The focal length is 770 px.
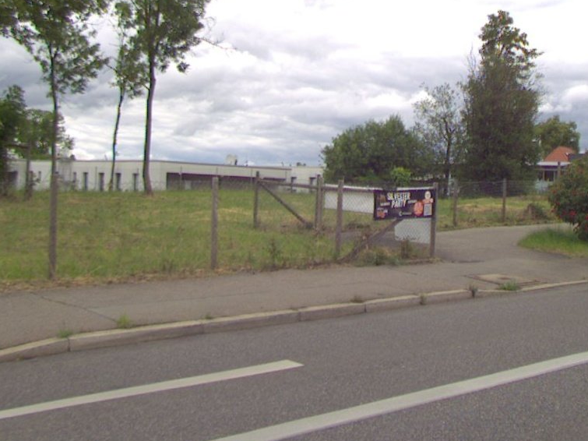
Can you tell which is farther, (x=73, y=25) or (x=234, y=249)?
(x=73, y=25)

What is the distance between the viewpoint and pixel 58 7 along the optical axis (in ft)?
96.6

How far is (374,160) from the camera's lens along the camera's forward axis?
55.1 m

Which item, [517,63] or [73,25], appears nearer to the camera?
[73,25]

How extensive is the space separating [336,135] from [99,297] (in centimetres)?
4655

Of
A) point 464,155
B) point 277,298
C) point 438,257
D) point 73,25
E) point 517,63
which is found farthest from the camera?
point 517,63

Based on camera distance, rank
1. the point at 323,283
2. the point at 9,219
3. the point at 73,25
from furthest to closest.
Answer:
the point at 73,25, the point at 9,219, the point at 323,283

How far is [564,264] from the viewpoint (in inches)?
537

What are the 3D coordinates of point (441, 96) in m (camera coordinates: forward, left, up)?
(58.93, -11.44, 9.26)

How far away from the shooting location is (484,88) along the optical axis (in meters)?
56.3

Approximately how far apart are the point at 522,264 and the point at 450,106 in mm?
45917

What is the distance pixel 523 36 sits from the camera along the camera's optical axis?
2413 inches

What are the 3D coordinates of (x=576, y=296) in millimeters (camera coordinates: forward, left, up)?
(10222, -3800, -982)

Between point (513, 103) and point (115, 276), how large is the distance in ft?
164

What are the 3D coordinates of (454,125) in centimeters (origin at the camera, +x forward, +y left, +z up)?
(5822, -1235, 697)

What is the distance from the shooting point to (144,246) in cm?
1322

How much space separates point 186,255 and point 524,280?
5012mm

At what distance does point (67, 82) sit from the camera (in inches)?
1528

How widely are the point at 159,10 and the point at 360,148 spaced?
925 inches

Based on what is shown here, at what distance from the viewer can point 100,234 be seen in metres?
15.2

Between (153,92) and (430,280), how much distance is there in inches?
929

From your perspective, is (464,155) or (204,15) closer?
(204,15)

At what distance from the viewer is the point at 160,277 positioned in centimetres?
1024
